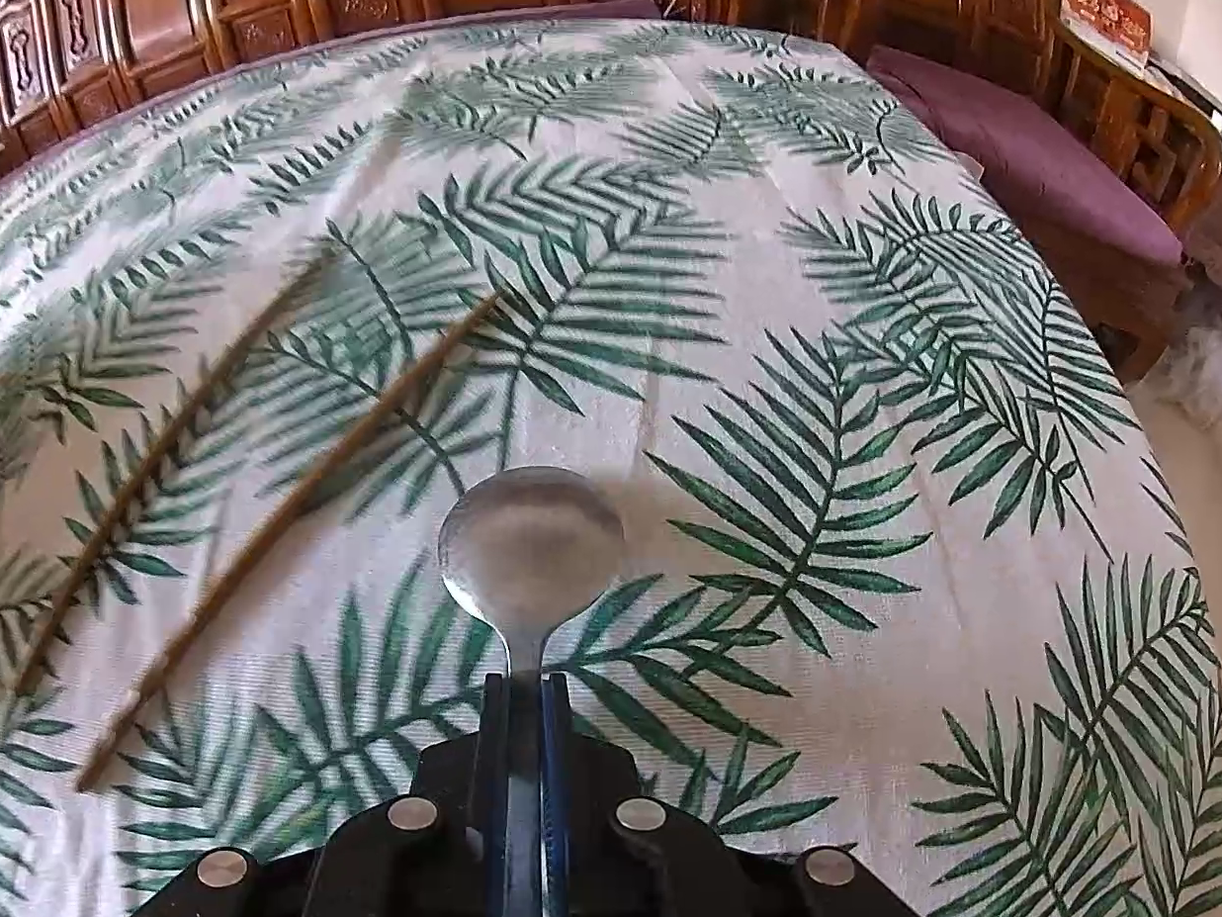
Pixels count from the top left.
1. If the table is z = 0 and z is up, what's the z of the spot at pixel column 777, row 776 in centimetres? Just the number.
0.0
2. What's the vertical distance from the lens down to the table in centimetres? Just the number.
13.6
